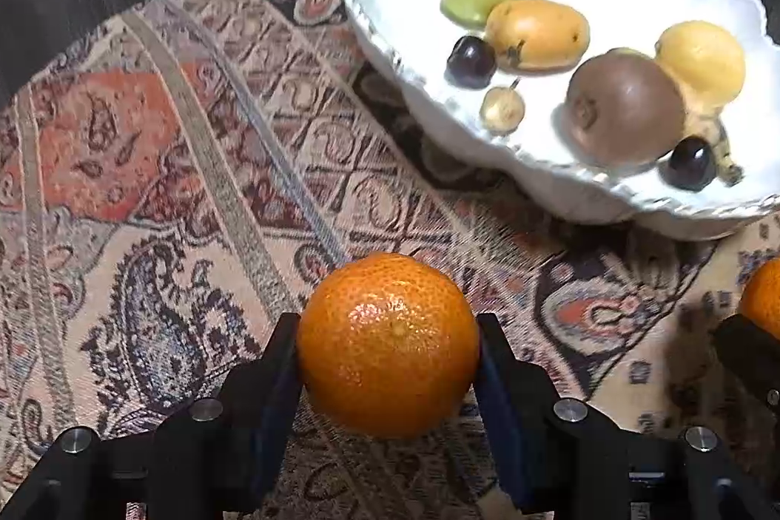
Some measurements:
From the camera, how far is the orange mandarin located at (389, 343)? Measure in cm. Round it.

It's 9 centimetres away.

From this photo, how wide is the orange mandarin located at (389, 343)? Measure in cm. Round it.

Best guess: 4 centimetres.

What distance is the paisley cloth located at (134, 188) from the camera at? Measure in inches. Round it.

Maybe 8 inches.

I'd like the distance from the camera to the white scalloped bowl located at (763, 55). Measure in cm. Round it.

Close to 21 centimetres.

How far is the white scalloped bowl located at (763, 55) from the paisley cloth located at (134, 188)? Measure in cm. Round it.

About 38 centimetres, straight-line.

